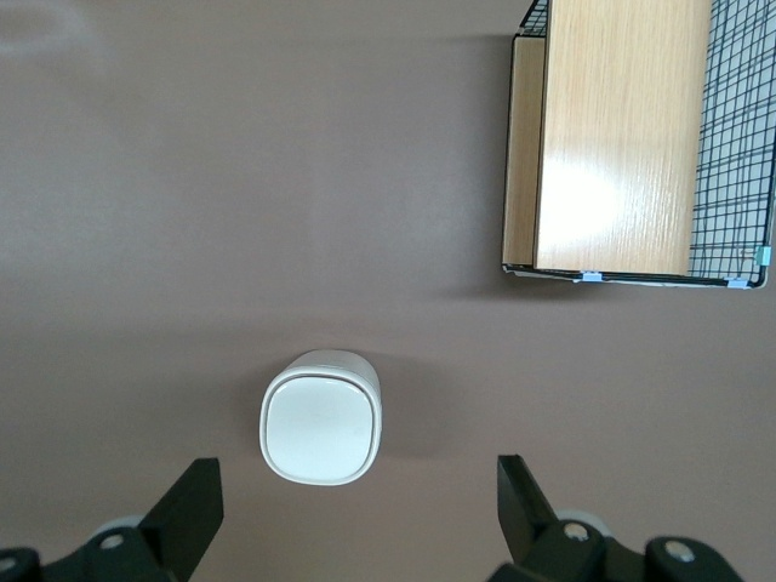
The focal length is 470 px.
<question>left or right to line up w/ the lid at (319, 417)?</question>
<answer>Left.</answer>
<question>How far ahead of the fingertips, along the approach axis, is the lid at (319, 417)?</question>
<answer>Around 34.4 cm forward.</answer>
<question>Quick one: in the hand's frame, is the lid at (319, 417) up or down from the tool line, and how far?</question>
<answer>You'd move 13.0 cm down.</answer>
